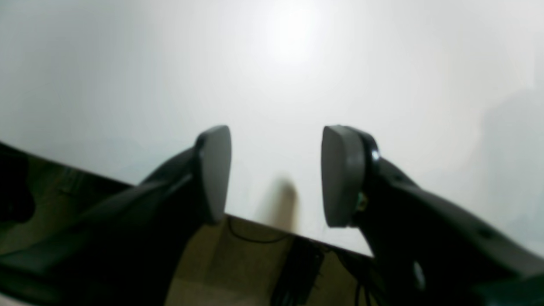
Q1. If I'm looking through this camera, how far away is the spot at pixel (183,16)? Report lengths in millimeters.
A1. About 152 mm

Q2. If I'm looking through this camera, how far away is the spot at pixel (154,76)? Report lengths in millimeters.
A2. About 150 mm

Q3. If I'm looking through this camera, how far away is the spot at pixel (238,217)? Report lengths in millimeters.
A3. About 157 mm

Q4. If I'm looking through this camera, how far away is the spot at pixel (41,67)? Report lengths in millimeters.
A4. About 145 mm

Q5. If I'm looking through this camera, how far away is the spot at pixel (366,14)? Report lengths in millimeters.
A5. About 163 mm

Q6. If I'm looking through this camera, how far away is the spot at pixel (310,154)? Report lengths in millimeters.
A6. About 160 mm

